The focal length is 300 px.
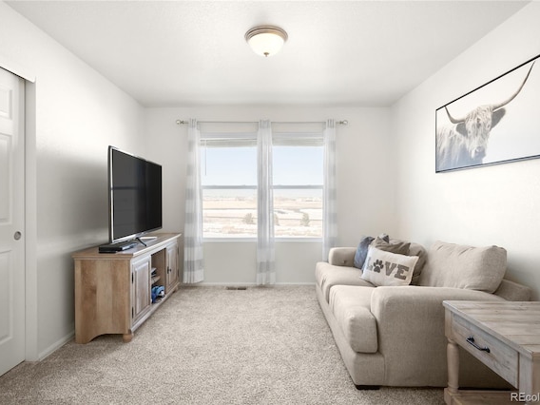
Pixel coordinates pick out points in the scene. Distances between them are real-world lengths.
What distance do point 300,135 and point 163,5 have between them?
2.60 metres

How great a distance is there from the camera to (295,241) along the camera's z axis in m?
4.37

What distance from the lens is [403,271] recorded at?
2654 millimetres

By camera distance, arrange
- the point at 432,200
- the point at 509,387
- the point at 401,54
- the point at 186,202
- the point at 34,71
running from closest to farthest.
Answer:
the point at 509,387
the point at 34,71
the point at 401,54
the point at 432,200
the point at 186,202

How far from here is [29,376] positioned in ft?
6.88

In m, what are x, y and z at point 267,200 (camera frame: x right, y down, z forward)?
(-0.03, -0.03, 4.21)

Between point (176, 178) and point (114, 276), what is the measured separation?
6.69 feet

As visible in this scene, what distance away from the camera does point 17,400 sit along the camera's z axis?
6.06 feet

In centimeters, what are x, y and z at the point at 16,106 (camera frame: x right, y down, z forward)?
(-188, -72, 223)

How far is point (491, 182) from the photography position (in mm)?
2390

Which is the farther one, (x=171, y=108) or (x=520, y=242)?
(x=171, y=108)

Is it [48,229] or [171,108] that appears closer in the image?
[48,229]

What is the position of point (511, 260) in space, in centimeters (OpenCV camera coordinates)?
(176, 42, 221)

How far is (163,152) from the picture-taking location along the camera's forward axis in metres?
4.40

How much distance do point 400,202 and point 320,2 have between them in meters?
2.84

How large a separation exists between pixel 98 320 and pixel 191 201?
1.93 metres

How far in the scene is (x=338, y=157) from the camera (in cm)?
440

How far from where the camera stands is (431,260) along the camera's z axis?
274cm

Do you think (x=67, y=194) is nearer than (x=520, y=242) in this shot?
No

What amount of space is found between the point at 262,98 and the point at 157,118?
160 centimetres

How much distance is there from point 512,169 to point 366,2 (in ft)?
5.13

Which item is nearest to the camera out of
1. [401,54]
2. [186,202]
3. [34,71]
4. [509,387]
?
[509,387]

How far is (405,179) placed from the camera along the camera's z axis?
13.0ft
